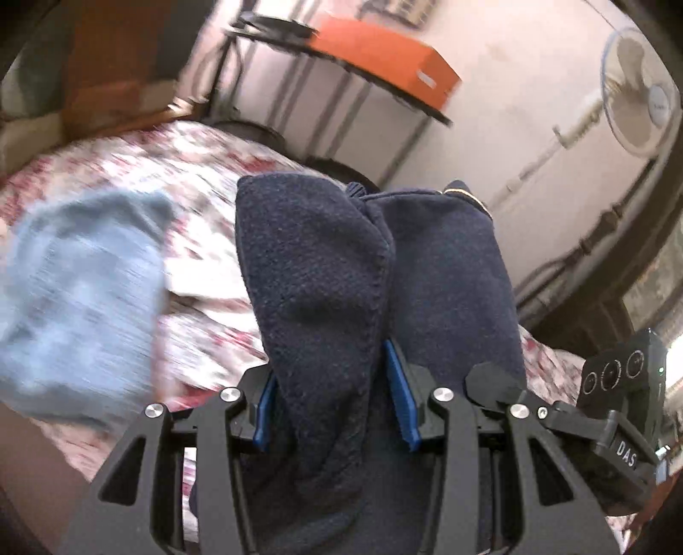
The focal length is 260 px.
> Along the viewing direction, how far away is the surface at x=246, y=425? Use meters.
0.066 meters
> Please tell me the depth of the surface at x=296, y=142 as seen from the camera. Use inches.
38.7 inches
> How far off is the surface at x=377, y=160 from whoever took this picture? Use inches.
37.0 inches
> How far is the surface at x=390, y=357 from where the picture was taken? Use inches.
4.1 inches
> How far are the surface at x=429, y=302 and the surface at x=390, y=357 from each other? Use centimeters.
4.2 centimeters
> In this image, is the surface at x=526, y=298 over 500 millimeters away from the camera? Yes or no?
yes
